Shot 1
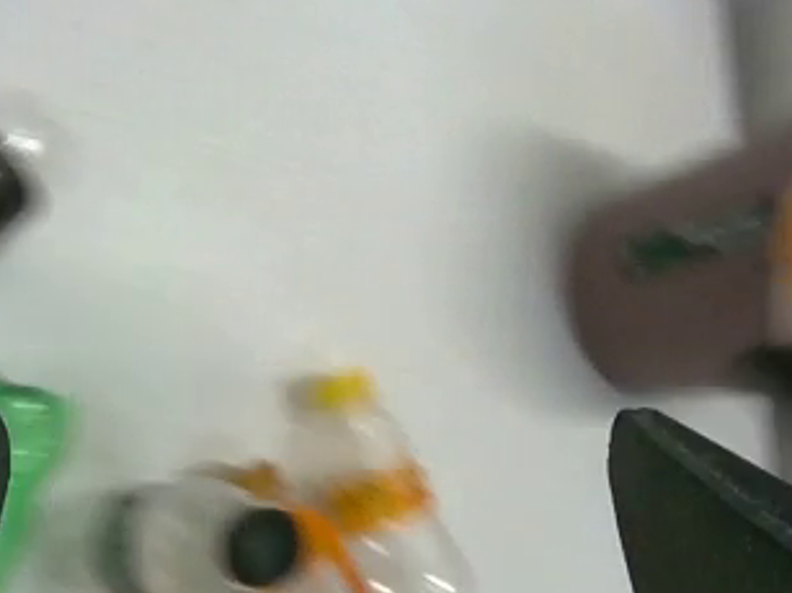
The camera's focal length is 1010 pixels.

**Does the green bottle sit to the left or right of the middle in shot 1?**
Left.

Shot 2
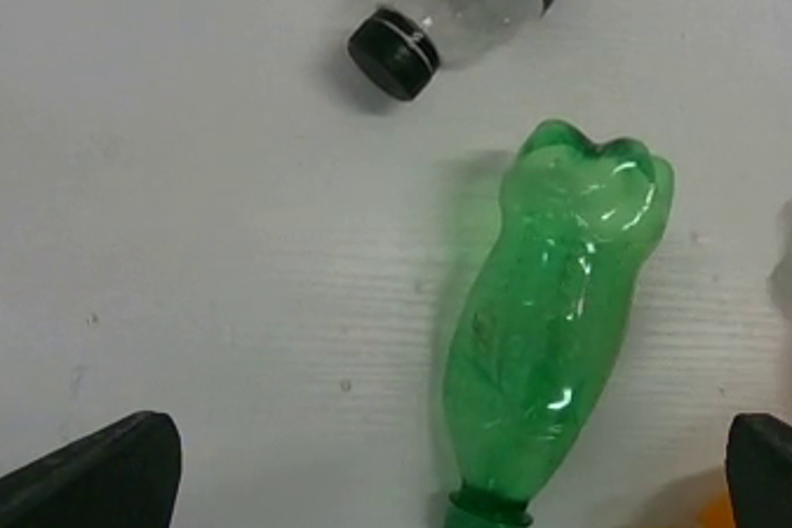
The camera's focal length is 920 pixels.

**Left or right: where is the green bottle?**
Right.

